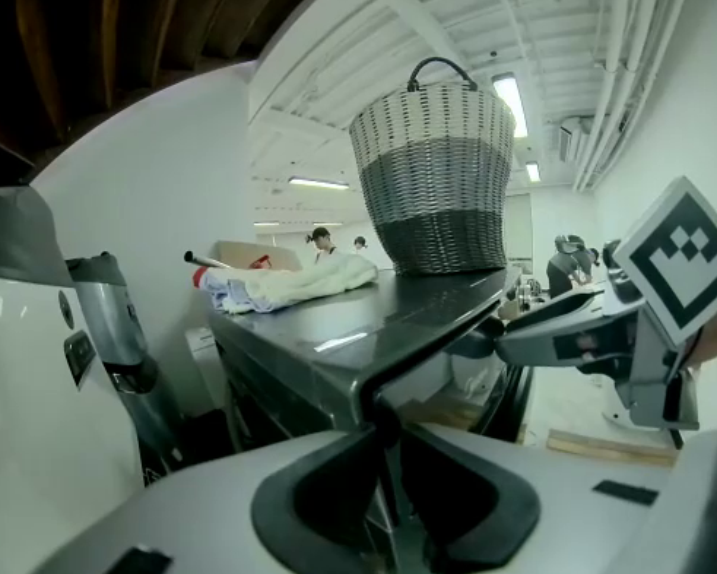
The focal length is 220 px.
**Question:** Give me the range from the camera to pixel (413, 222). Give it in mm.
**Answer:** That's 464 millimetres.

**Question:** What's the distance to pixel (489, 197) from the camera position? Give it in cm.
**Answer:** About 43.4 centimetres from the camera.

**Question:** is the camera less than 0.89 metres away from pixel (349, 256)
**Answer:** Yes.

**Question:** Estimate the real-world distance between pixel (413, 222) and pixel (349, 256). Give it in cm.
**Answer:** The distance is about 15.8 centimetres.

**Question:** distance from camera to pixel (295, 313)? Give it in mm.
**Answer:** Around 246 millimetres.

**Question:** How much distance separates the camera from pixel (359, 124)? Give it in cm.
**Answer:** It's 47.6 centimetres away.

